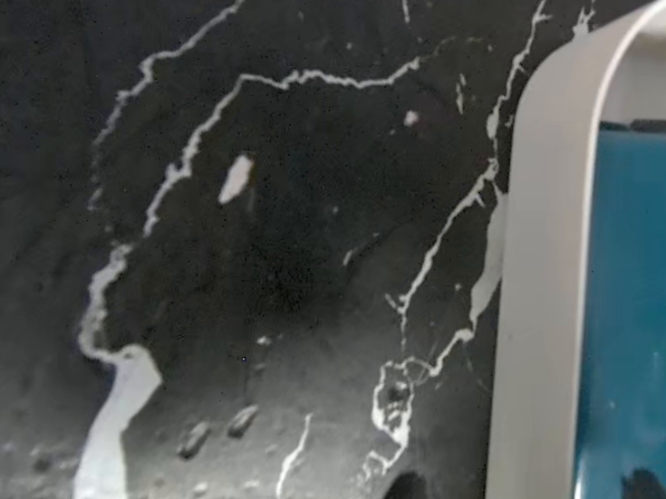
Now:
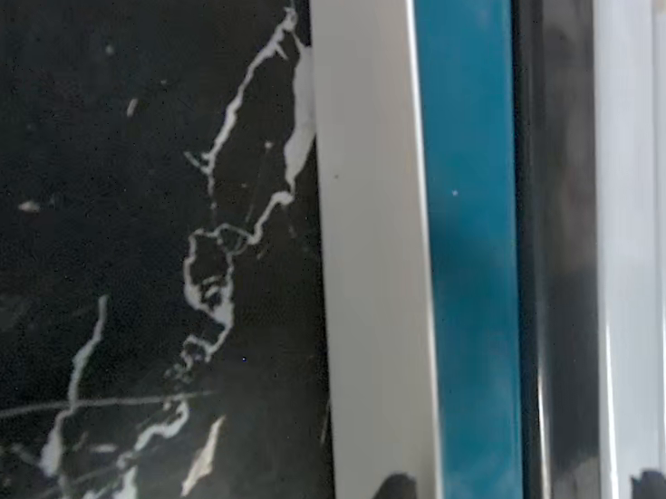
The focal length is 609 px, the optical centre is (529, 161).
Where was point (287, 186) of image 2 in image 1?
[470, 323]
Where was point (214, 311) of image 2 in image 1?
[393, 432]
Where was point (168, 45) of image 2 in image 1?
[382, 202]
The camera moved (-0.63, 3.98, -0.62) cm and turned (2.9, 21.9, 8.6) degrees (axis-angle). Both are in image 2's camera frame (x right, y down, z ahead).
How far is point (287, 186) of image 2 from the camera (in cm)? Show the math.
Match in image 1: (470, 323)
Lens distortion: small, but non-square pixels can throw off triangulation
Estimated depth ≈ 12.2 cm
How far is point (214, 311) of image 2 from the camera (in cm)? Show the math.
Match in image 1: (393, 432)
Lens distortion: small, but non-square pixels can throw off triangulation
Estimated depth ≈ 11.1 cm
